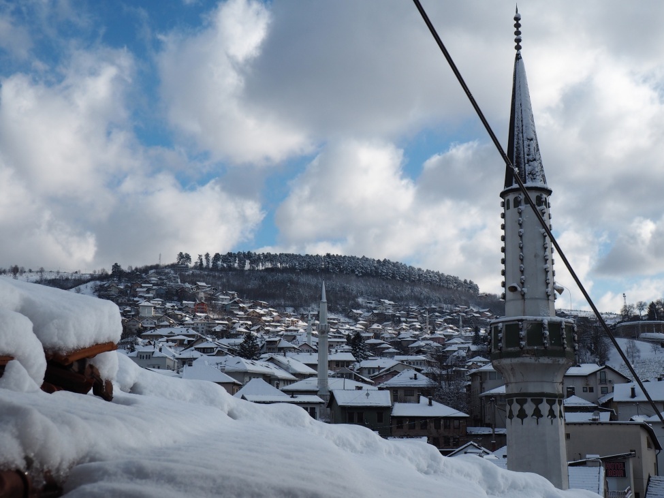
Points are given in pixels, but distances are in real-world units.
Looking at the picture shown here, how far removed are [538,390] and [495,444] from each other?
37.3 m

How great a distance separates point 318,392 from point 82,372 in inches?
2119

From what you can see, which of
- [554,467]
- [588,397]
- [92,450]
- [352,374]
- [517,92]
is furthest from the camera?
[352,374]

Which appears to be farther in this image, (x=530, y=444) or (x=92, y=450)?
(x=530, y=444)

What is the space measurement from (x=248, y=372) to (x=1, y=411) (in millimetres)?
64130

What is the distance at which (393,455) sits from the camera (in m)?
5.05

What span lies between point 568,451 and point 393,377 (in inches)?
1531

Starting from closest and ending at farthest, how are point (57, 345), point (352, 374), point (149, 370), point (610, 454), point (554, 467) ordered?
point (57, 345), point (149, 370), point (554, 467), point (610, 454), point (352, 374)

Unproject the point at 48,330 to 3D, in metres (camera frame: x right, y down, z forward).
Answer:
(-1.32, 0.38, 3.10)

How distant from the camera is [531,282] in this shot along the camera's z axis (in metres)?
14.2

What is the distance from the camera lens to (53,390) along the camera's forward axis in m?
3.15

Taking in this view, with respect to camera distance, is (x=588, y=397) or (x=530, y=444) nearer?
(x=530, y=444)

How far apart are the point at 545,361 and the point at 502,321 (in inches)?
49.8

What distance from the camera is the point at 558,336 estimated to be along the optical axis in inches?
547

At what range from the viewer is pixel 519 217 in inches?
567

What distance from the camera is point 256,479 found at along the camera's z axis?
8.80 ft

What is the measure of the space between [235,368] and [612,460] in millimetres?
40713

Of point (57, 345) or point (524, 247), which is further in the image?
point (524, 247)

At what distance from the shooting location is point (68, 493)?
2.38m

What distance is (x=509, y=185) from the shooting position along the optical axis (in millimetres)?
14938

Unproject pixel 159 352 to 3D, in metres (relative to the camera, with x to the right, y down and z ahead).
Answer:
(-18.88, 11.30, 72.50)

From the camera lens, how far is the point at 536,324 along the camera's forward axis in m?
14.0

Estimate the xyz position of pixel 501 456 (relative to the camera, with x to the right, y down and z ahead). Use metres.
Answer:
(8.08, 9.86, 31.64)
